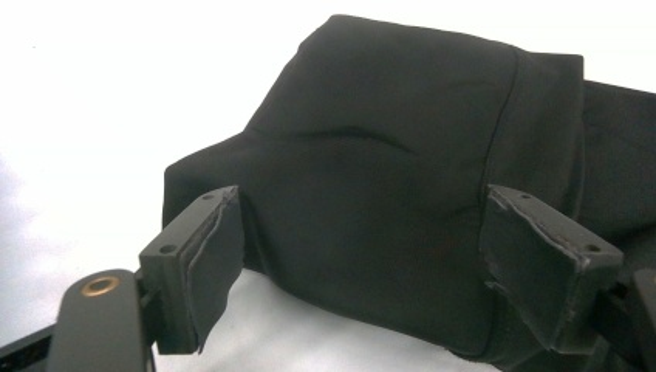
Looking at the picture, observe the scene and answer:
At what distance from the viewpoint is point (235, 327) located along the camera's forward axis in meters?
0.114

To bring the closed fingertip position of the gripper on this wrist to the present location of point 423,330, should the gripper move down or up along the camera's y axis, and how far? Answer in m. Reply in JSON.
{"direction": "down", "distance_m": 0.038}

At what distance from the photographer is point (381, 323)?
0.110 metres

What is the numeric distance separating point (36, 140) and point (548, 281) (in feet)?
0.593

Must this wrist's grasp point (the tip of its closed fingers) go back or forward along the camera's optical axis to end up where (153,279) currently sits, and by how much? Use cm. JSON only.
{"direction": "back", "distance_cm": 5.0}

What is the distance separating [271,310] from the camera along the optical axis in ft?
0.388

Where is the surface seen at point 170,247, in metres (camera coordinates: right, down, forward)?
(-0.031, 0.012, 0.066)

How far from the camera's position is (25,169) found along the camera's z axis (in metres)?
0.128

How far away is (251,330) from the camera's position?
0.374 ft

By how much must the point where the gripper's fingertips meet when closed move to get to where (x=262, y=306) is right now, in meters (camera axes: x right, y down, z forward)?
(-0.033, 0.035, 0.005)

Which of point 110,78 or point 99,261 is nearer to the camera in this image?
point 99,261

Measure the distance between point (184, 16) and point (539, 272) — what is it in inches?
8.07

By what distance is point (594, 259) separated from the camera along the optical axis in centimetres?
6.2

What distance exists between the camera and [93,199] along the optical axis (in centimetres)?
12.7

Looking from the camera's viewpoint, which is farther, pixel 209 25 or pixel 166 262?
pixel 209 25

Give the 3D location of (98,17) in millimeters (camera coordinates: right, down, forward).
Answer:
(-121, -89, 175)

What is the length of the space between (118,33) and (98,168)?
0.271ft

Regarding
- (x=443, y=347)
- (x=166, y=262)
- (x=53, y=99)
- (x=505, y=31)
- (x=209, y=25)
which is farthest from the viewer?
(x=505, y=31)

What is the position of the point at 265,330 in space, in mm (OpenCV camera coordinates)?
(-22, 49, 115)

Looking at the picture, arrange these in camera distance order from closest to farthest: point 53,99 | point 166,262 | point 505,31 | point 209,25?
point 166,262
point 53,99
point 209,25
point 505,31

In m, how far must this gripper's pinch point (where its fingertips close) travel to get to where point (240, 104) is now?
0.085

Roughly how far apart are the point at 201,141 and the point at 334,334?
0.097 meters

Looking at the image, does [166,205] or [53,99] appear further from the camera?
[53,99]

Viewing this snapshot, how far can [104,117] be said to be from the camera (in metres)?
0.146

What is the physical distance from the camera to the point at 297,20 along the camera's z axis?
20.1 cm

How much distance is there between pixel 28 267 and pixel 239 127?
0.091 m
